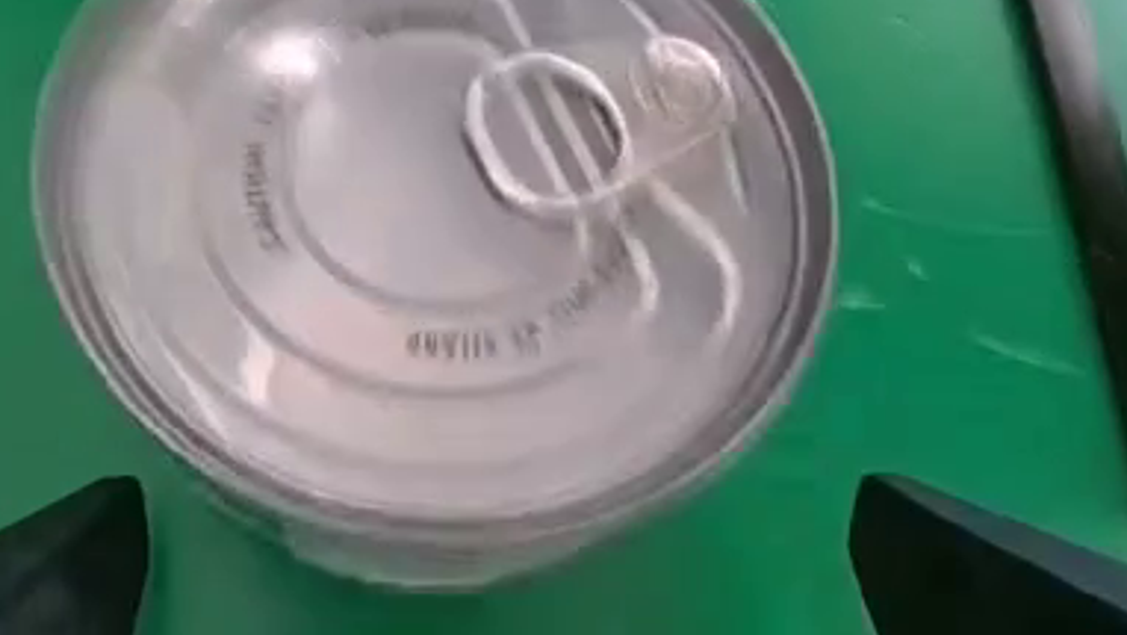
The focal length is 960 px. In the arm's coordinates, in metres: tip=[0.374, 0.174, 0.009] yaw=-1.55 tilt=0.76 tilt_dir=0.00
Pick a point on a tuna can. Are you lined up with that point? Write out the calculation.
Tuna can: at (420, 305)
Spot straight below the gripper: (527, 534)
Gap right in the image ≈ -0.013 m
Gap up in the image ≈ 0.018 m
Image right, in the arm's axes = (cos(yaw), sin(yaw)) = (cos(-1.55), sin(-1.55)) = (0.021, -1.000)
Image up, in the arm's axes = (-sin(yaw), cos(yaw)) = (1.000, 0.021)
Move = gap right × image right + gap up × image up = -0.013 × (0.021, -1.000) + 0.018 × (1.000, 0.021) = (0.018, 0.013) m
New position = tip + move = (0.374, 0.174) + (0.018, 0.013) = (0.392, 0.187) m
Length of the move = √(0.018² + 0.013²) = 0.022 m
Lined up (within 0.02 m)? 0.022 ≥ 0.02, so no
